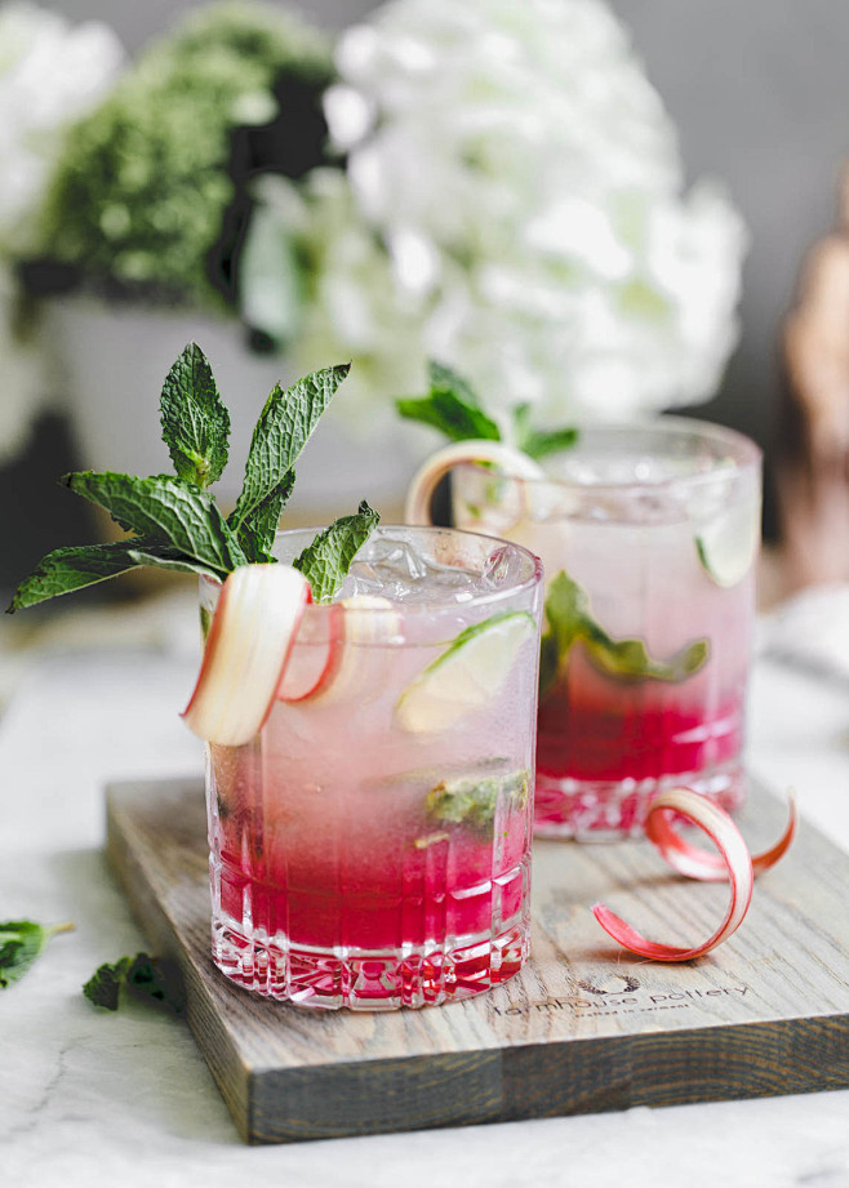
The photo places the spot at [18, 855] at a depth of 0.735 metres.
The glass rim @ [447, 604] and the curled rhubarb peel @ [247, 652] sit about 0.050 metres from each other.
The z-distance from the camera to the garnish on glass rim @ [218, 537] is 0.578 metres.
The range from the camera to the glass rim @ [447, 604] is 0.570 metres.
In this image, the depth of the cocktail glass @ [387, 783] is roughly 0.576 metres.
